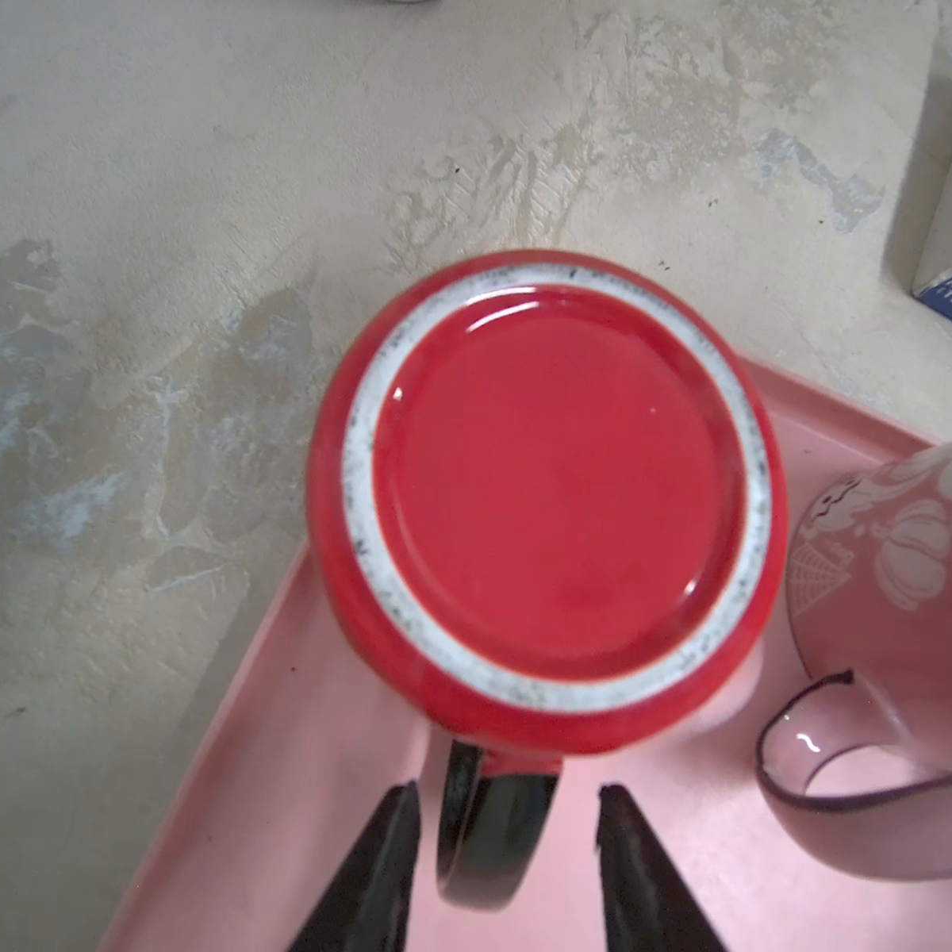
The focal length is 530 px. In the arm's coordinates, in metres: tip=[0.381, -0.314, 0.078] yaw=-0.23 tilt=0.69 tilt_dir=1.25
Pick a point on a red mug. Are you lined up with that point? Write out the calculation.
Red mug: pixel (547, 507)
Spot straight below the gripper: (504, 767)
Error right in the image ≈ 0.006 m
Error up in the image ≈ 0.041 m
Image right, in the arm's axes = (cos(yaw), sin(yaw)) = (cos(-0.23), sin(-0.23)) = (0.974, -0.228)
Image up, in the arm's axes = (-sin(yaw), cos(yaw)) = (0.228, 0.974)
Move = error right × image right + error up × image up = 0.006 × (0.974, -0.228) + 0.041 × (0.228, 0.974) = (0.015, 0.039) m
Target = tip + move = (0.381, -0.314) + (0.015, 0.039) = (0.396, -0.275) m
Distance to move = √(0.015² + 0.039²) = 0.042 m
Lined up (within 0.02 m)? 0.042 ≥ 0.02, so no
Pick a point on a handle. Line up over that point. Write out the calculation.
Handle: pixel (917, 831)
Spot straight below the gripper: (504, 767)
Error right in the image ≈ 0.078 m
Error up in the image ≈ -0.014 m
Image right, in the arm's axes = (cos(yaw), sin(yaw)) = (cos(-0.23), sin(-0.23)) = (0.974, -0.228)
Image up, in the arm's axes = (-sin(yaw), cos(yaw)) = (0.228, 0.974)
Move = error right × image right + error up × image up = 0.078 × (0.974, -0.228) + (-0.014) × (0.228, 0.974) = (0.073, -0.031) m
Target = tip + move = (0.381, -0.314) + (0.073, -0.031) = (0.454, -0.345) m
Distance to move = √(0.073² + (-0.031)²) = 0.079 m
Lined up already (within 0.02 m)? 0.079 ≥ 0.02, so no
